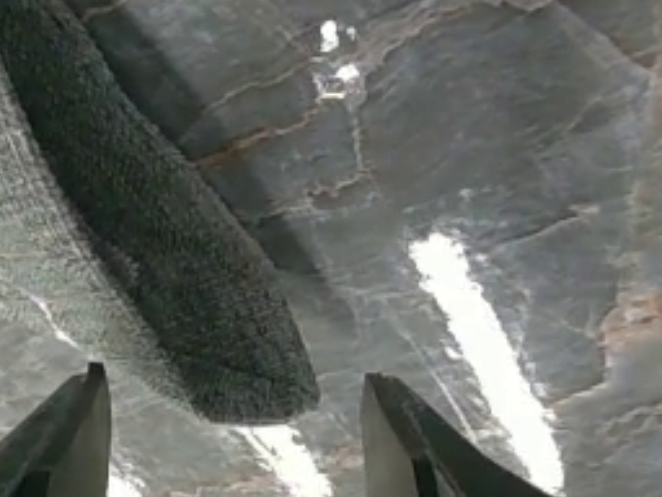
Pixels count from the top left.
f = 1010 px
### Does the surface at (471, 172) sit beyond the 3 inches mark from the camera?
Yes.

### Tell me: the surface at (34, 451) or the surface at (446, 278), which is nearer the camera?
The surface at (34, 451).

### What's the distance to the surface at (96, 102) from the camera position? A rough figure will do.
Roughly 5 inches.

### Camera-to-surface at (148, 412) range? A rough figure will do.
Roughly 8 inches.

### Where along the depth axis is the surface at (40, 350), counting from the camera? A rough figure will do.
Roughly 8 inches.

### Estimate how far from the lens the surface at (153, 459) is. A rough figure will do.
Roughly 8 inches.

